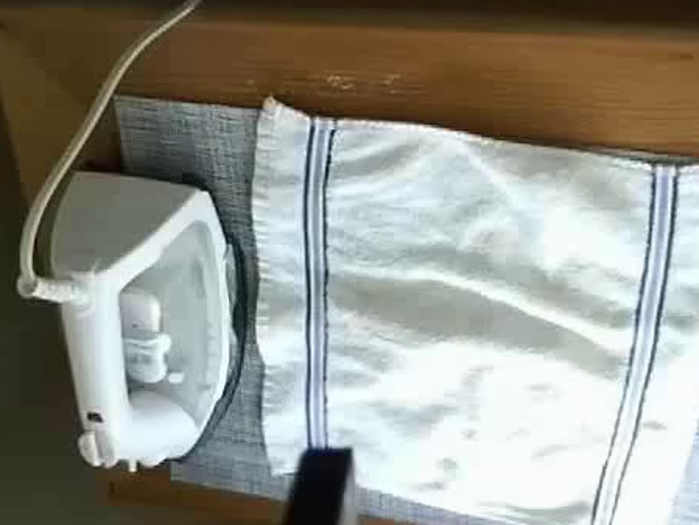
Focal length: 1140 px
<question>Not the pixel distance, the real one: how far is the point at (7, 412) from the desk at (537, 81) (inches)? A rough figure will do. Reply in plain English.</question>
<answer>Roughly 29 inches in a straight line.</answer>
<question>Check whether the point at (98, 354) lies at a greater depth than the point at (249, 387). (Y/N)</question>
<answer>N.</answer>
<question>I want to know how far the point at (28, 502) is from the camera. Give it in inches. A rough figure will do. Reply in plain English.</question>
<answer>It's roughly 43 inches from the lens.</answer>
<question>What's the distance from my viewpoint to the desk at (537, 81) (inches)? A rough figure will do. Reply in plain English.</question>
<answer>28 inches.</answer>
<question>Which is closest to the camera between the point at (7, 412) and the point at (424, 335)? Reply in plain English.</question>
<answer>The point at (424, 335) is closest.</answer>
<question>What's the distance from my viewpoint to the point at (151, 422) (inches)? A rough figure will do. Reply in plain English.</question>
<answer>That's 32 inches.</answer>
